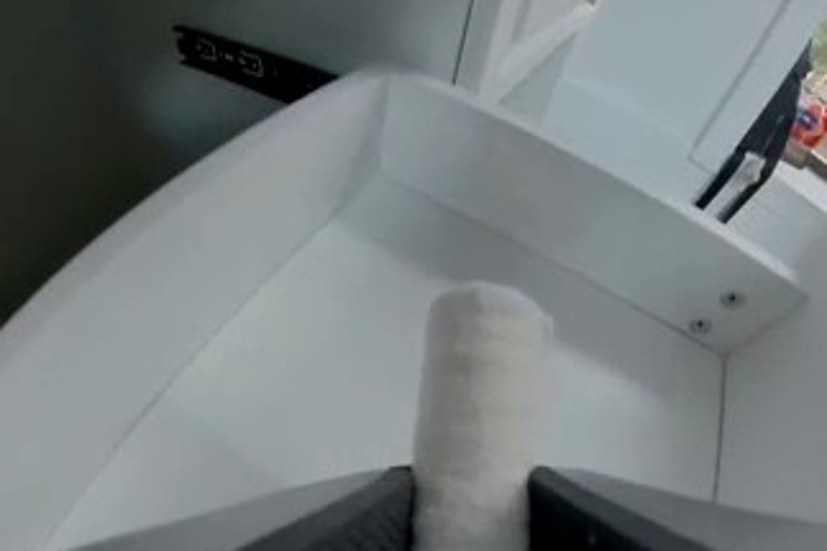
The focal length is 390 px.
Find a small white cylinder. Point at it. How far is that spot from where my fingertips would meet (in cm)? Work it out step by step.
Where the fingertips would meet: at (495, 456), depth ~ 11.0 cm
Small white cylinder: at (482, 393), depth ~ 10.6 cm
Ahead = object depth - fingertip depth = 10.6 - 11.0 = -0.4 cm
Right of the fingertips ~ -0.4 cm
Down from the fingertips ~ -2.1 cm
Distance = sqrt(ahead**2 + right**2 + down**2) = sqrt((-0.4)**2 + (-0.4)**2 + (-2.1)**2) = 2.2 cm
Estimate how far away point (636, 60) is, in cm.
86.8
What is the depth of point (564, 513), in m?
0.087
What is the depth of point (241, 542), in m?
0.061
